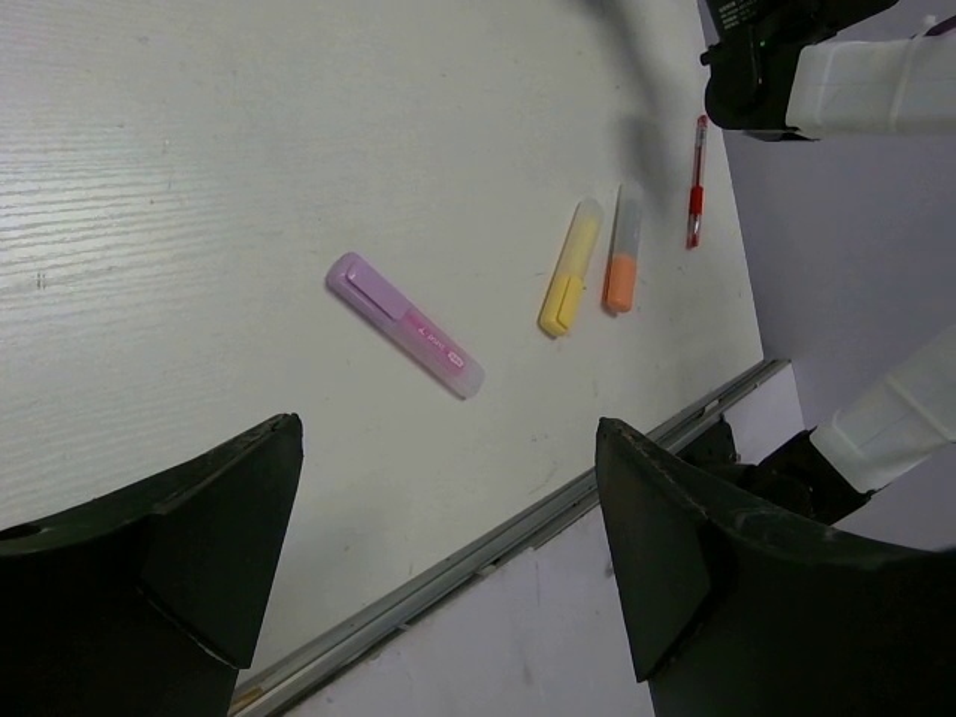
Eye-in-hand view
Question: With x set to the yellow highlighter seen at 565,290's center column, would img[:, :x] contain the purple highlighter seen at 353,280's center?
Answer: yes

Question: In a re-render with exponential distance fog, which would show stronger contrast, the orange highlighter seen at 622,269 or the purple highlighter seen at 353,280?
Answer: the purple highlighter

Question: Dragging the mouse pointer from the purple highlighter seen at 353,280 to the orange highlighter seen at 622,269 in this image, which way would it move, right or left?
Answer: right

Question: Would at least one of these be false in the camera view: 'the yellow highlighter seen at 565,290 is left of the gripper', 'the gripper is right of the yellow highlighter seen at 565,290'?
Answer: yes

Question: Would a student be correct in claiming the camera is closer to the orange highlighter seen at 622,269 than to the purple highlighter seen at 353,280?
Answer: no

